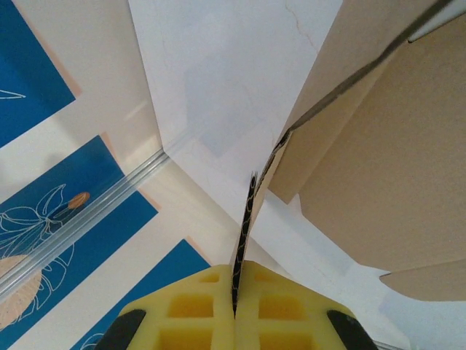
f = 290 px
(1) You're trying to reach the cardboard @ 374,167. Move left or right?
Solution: right
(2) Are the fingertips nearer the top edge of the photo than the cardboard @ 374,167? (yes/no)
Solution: No
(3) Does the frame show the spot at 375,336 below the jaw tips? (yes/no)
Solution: Yes
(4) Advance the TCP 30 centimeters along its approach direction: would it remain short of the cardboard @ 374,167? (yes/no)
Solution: No
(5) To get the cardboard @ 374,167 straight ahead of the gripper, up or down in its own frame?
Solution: Down
